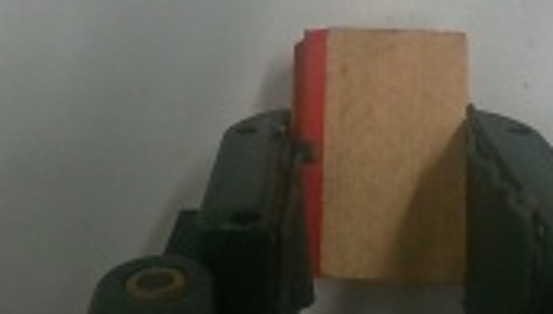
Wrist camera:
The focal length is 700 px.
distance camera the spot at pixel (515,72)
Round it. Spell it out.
eleven centimetres
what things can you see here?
there's a tan and red block and the two dark jaws of a gripper.
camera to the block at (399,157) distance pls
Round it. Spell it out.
nine centimetres
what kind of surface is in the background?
it's a plain, light grey surface.
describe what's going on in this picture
a dark gripper has its two jaws on either side of a rectangular block with a tan face and a red side.
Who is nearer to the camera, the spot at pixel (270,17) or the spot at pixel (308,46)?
the spot at pixel (308,46)
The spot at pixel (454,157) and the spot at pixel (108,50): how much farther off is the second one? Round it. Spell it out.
three centimetres
